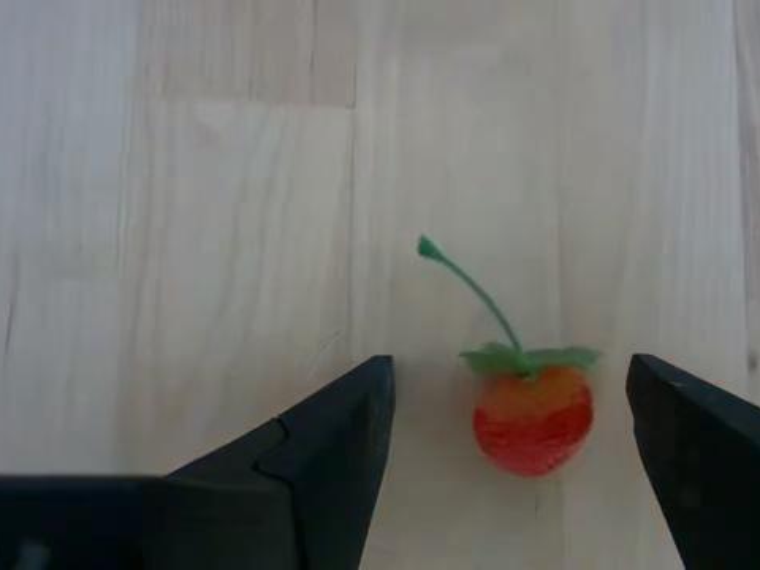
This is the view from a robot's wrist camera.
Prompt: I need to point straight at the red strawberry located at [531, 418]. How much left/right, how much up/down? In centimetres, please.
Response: 0.5 cm to the right / 0.1 cm down.

